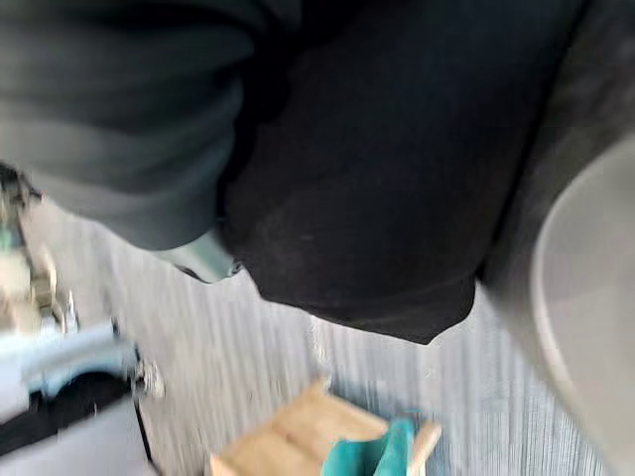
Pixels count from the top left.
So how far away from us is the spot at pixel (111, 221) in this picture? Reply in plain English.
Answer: Roughly 7.2cm.
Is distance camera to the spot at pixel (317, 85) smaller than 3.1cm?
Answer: No
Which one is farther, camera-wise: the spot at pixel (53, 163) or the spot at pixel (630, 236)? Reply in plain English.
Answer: The spot at pixel (630, 236) is deeper.
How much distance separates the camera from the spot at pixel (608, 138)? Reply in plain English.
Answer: Around 8.6cm.
